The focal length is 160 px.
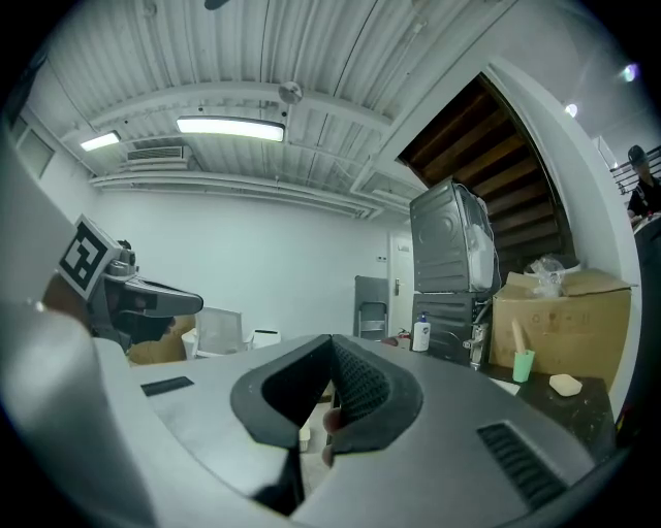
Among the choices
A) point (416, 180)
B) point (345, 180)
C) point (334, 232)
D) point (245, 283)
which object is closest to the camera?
point (416, 180)

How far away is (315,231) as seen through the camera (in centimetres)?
263.7

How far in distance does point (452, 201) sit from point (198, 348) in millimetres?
2470

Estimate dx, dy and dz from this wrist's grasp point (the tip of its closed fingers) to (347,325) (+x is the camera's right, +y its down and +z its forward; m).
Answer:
(0.272, 1.065, 2.390)

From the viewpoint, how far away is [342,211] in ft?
8.808

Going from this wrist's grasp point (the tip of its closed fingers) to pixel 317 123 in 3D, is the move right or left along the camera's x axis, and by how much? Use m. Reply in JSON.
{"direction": "left", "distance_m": 0.156}

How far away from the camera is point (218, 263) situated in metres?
2.051

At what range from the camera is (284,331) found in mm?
2175

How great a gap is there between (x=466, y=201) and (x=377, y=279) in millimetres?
1900

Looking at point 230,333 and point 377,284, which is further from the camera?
point 377,284

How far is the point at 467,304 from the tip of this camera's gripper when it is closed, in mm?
1096

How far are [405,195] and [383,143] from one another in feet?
3.837

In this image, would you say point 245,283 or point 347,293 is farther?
point 347,293

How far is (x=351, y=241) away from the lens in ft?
9.252

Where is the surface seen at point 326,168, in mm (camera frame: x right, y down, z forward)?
(-75, -1390, 2203)

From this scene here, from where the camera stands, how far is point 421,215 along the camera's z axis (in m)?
1.213

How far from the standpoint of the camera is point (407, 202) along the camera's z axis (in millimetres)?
2372

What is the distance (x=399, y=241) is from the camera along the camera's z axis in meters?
3.172

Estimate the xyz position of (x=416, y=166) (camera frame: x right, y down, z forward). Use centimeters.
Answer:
(107.9, -117.7, 167.3)

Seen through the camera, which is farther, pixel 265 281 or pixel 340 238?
pixel 340 238

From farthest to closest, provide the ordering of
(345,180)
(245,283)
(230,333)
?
(345,180) → (245,283) → (230,333)

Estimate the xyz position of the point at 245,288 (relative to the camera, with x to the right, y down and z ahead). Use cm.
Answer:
(-127.7, 43.4, 211.7)

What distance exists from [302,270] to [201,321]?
1540 millimetres

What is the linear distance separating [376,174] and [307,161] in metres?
1.058

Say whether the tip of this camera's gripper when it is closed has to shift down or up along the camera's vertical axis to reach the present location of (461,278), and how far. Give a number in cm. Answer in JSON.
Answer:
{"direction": "down", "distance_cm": 7.7}

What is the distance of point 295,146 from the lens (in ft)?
5.076

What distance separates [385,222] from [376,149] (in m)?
1.809
